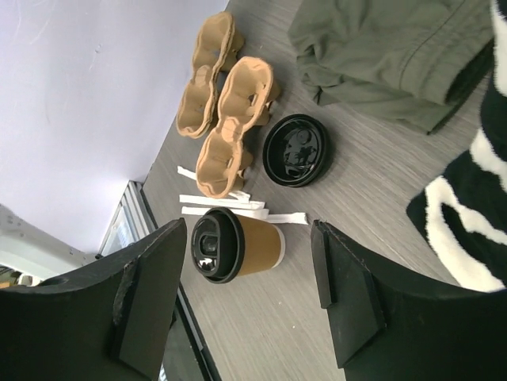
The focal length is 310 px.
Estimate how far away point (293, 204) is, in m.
0.409
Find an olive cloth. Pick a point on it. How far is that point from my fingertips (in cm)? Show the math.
Where the fingertips would meet: at (248, 227), depth ≈ 14.9 cm
Olive cloth: at (407, 59), depth ≈ 28.1 cm
Ahead = object depth - fingertip depth = 28.1 - 14.9 = 13.2 cm
Right of the fingertips ≈ 14.3 cm
Down from the fingertips ≈ -13.7 cm
Total distance = √(ahead² + right² + down²) = √(13.2² + 14.3² + (-13.7)²) = 23.8 cm
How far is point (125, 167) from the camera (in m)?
0.795
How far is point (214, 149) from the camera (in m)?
0.498
